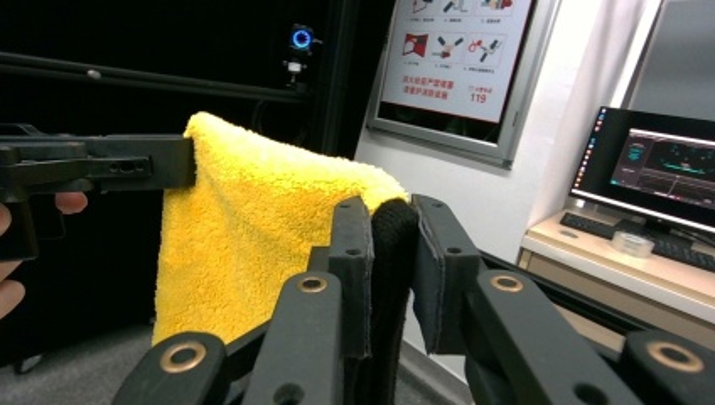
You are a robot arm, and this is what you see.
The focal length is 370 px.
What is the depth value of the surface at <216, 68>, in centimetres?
Roughly 114 centimeters
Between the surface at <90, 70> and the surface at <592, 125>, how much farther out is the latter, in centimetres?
Roughly 52 centimeters
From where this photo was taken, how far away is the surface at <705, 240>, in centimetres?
Roughly 123 centimeters
